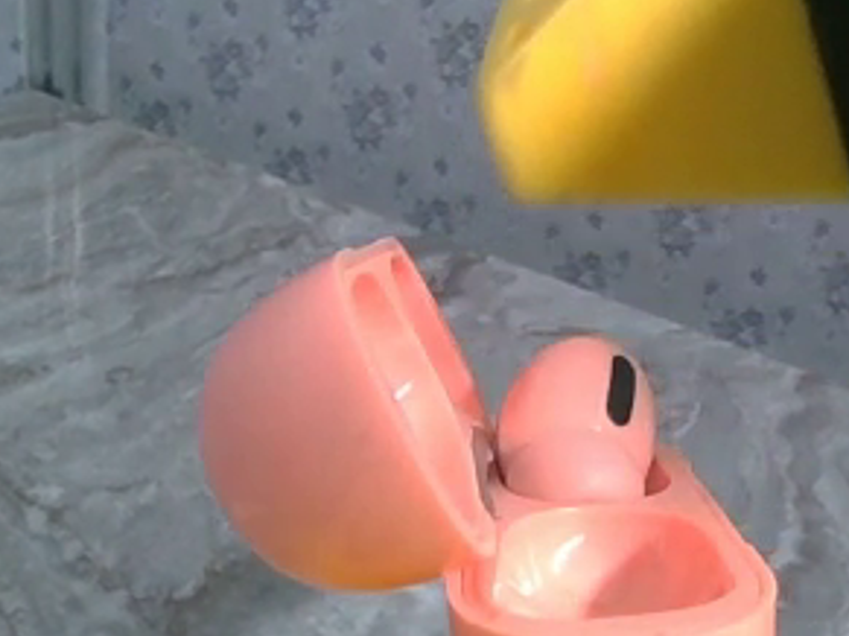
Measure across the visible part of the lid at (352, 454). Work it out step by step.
Real size ≈ 1.9 cm
Endpoints: (273, 296), (416, 581)
Size in pixels = √((416 - 273)² + (581 - 296)²) = 319 px
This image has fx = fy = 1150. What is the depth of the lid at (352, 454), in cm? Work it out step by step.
Distance = focal length · real size / size in pixels = 1150 · 1.9 / 319 = 6.8 cm
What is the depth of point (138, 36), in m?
0.84
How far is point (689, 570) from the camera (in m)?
0.08
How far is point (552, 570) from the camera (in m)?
0.08
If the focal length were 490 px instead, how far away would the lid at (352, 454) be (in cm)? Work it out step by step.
Distance = focal length · real size / size in pixels = 490 · 1.9 / 319 = 2.9 cm
